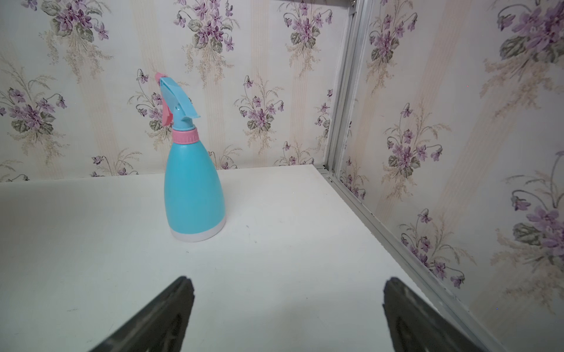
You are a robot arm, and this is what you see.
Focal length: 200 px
Checking alignment with the bottle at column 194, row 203: does the arm go left or right? Tell me briefly.
Easy: left.
fingertips to the bottle, forward component along the tool axis only? Tell me briefly.
16.2 cm along the approach axis.
